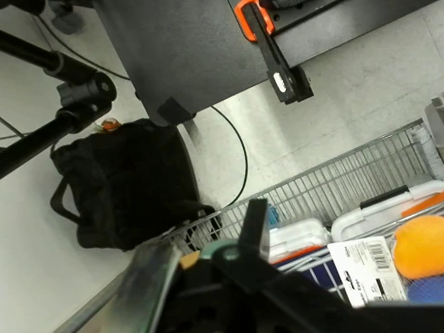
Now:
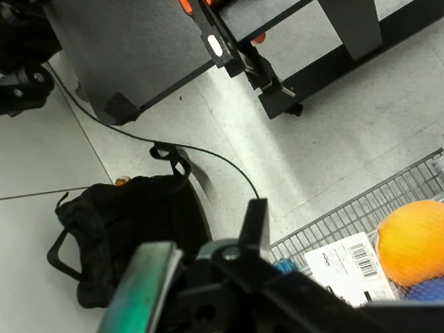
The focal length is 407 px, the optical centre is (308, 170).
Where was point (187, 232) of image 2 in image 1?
[175, 179]
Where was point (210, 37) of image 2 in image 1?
[276, 74]
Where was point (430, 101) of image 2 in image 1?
[414, 69]
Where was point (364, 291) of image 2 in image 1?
[376, 278]
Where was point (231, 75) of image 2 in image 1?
[287, 102]
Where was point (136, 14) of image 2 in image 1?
[192, 27]
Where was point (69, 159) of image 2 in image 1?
[50, 96]
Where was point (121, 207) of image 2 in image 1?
[119, 158]
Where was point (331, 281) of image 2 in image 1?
[348, 267]
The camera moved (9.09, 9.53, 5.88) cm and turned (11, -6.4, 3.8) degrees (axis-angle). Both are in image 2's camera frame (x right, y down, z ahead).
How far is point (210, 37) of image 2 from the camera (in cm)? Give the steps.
Same point in image 1: (276, 74)
Lens distortion: small
Corrected for the turn = (276, 74) rotated by (-11, 6.4, -3.8) degrees = (318, 155)
Disparity in y = 155 - 37 = 118 px
Pixels from centre = 155 - 170 = -15 px
Depth = (focal length × move down - pixels from centre × move ahead) / disparity = (407 × 9.53 - (-15) × 5.88) / 118 = (3878.71 - (-88.2)) / 118 = 3966.91 / 118 = 33.6 cm
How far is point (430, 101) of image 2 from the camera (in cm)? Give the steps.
Same point in image 1: (414, 69)
Lens distortion: small
Corrected for the turn = (414, 69) rotated by (-11, 6.4, -3.8) degrees = (456, 139)
Disparity in y = 139 - 101 = 38 px
Pixels from centre = 139 - 170 = -31 px
Depth = (focal length × move down - pixels from centre × move ahead) / disparity = (407 × 9.53 - (-31) × 5.88) / 38 = (3878.71 - (-182.28)) / 38 = 4060.99 / 38 = 106.9 cm
